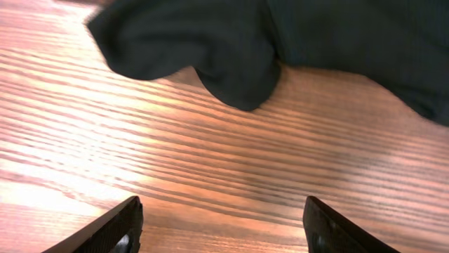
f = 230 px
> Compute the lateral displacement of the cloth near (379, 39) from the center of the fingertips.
It's 5.0 in right.
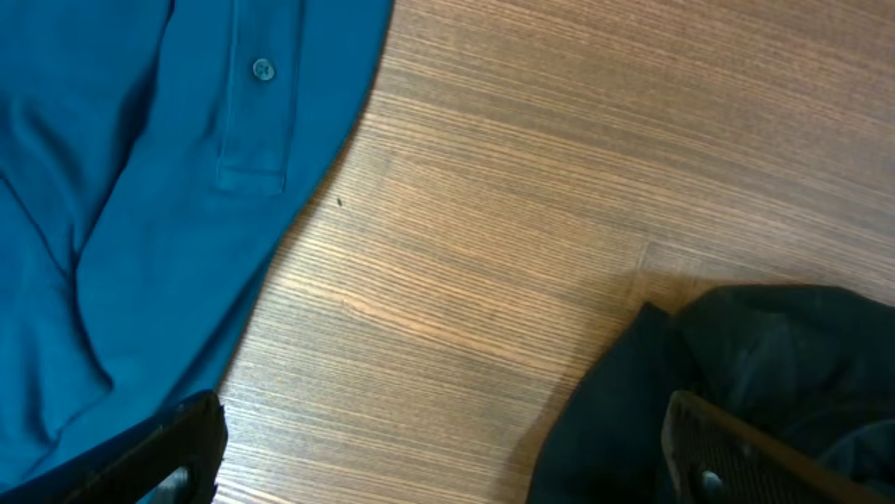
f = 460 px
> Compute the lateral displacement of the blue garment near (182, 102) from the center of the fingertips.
It's 5.5 in left.
